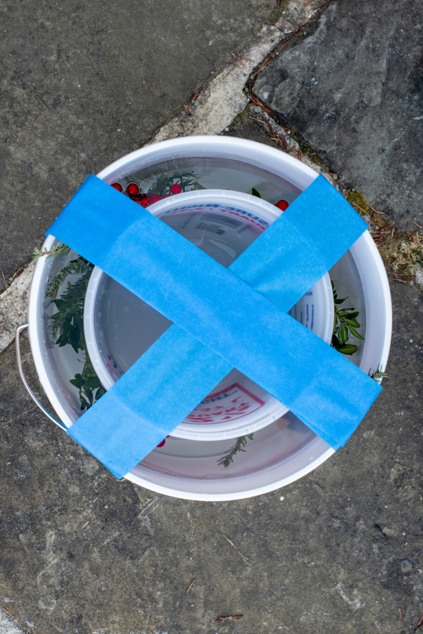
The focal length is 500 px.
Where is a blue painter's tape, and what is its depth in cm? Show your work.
Position in the image: (212, 321)
Endpoints: (49, 230), (372, 400)
Size in the image = sqrt((372 - 49)**2 + (400 - 230)**2) = 365 px
Actual size ~ 21.9 cm
Distance = focal length * actual size / size in the image = 500 * 21.9 / 365 = 30.0 cm
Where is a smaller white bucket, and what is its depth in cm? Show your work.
Position in the image: (145, 324)
Endpoints: (179, 437), (215, 190)
Size in the image = sqrt((215 - 179)**2 + (437 - 190)**2) = 250 px
Actual size ~ 17.8 cm
Distance = focal length * actual size / size in the image = 500 * 17.8 / 250 = 35.6 cm
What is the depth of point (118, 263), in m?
0.296
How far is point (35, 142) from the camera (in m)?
0.545
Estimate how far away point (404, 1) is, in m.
0.544
